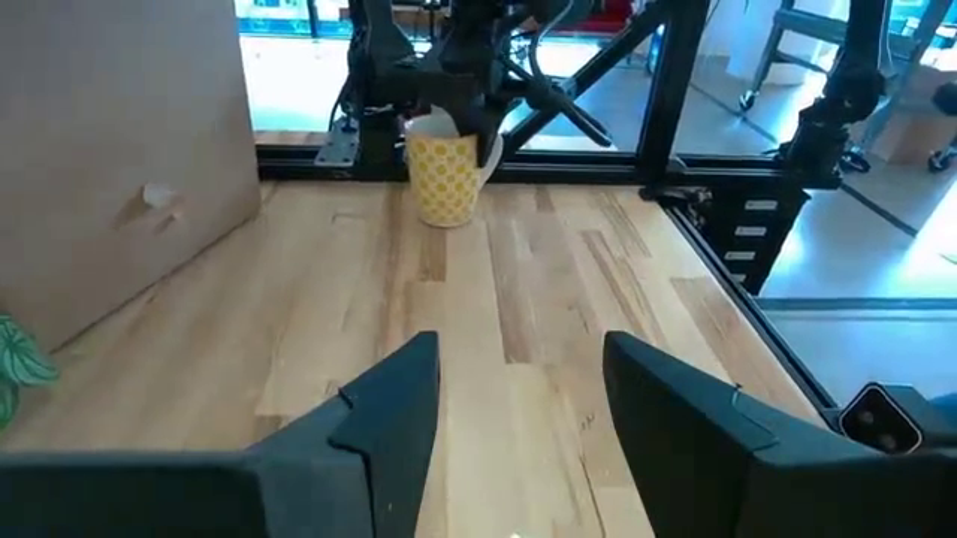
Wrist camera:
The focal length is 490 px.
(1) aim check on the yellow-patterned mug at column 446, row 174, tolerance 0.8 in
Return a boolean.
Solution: false
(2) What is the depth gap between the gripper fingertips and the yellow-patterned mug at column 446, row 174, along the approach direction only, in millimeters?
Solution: 402 mm
